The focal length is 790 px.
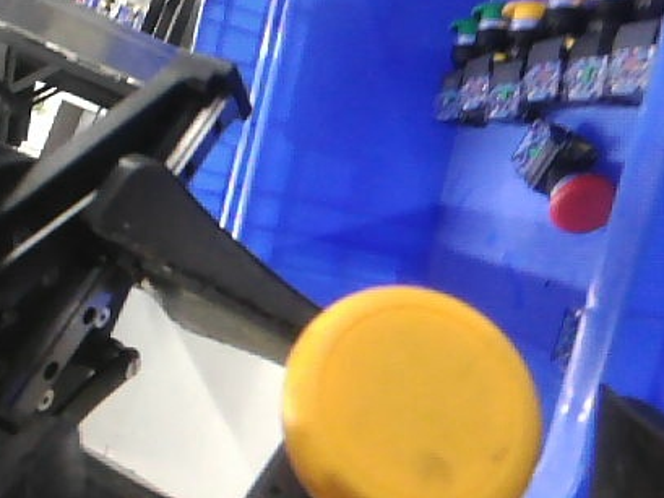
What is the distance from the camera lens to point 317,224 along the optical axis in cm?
60.4

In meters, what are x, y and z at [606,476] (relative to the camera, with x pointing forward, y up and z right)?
(0.112, -0.032, 0.038)

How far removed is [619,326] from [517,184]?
34.1 cm

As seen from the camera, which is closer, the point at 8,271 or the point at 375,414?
the point at 375,414

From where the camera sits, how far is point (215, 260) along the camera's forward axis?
16.4cm

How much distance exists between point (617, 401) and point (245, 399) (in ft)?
2.414

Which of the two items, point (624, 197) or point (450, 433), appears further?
point (624, 197)

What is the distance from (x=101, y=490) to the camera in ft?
0.483

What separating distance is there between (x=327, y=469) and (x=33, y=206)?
10.7 cm

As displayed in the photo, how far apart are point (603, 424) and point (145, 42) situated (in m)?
1.007

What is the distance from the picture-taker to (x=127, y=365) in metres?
0.206

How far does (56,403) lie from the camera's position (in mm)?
195

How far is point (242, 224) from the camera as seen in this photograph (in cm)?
58.5

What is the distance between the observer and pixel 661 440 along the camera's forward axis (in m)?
0.098

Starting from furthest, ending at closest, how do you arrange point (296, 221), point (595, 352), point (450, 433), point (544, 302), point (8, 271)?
1. point (296, 221)
2. point (544, 302)
3. point (595, 352)
4. point (8, 271)
5. point (450, 433)

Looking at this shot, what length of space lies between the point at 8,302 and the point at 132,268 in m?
0.027

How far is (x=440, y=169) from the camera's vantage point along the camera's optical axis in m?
0.625

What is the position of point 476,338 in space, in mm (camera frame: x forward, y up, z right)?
(103, -12, 19)

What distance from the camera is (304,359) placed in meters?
0.102

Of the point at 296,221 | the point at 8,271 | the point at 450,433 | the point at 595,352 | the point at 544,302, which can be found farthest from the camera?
the point at 296,221

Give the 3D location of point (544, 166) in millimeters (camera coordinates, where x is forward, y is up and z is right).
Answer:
(460, 48, 123)

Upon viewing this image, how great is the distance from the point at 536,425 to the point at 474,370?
0.010 meters

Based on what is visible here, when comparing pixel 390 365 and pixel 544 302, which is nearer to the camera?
pixel 390 365
